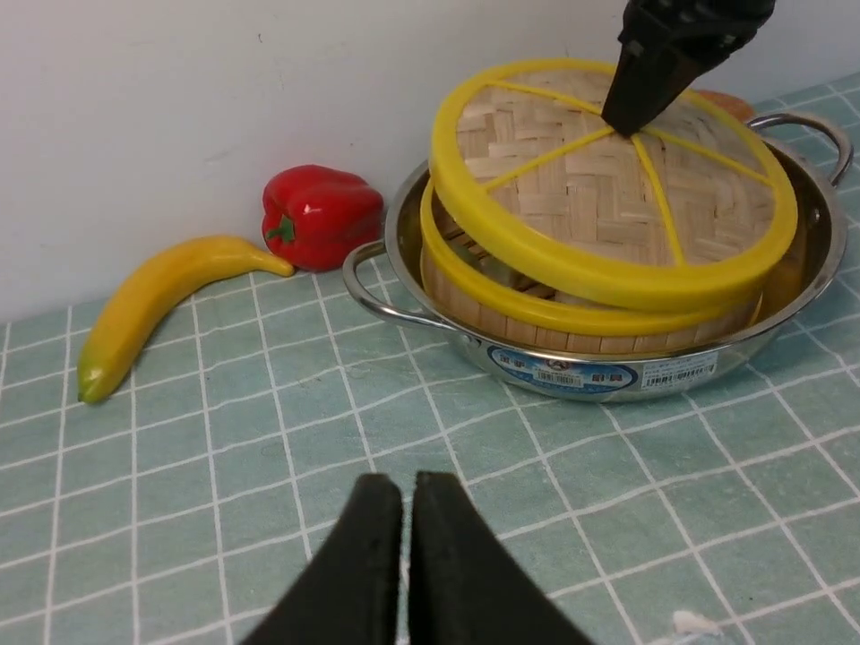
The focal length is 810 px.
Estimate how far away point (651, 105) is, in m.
0.45
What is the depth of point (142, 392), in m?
0.56
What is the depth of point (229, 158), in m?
0.61
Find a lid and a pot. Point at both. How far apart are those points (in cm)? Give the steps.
Lid: at (645, 220), depth ≈ 44.6 cm
Pot: at (565, 374), depth ≈ 44.5 cm
Offset in the image plane ≈ 9.5 cm
Depth offset = 44.6 - 44.5 = 0.1 cm
Straight-line distance = √(offset in the image plane² + depth offset²) = √(9.5² + 0.1²) = 9.5 cm
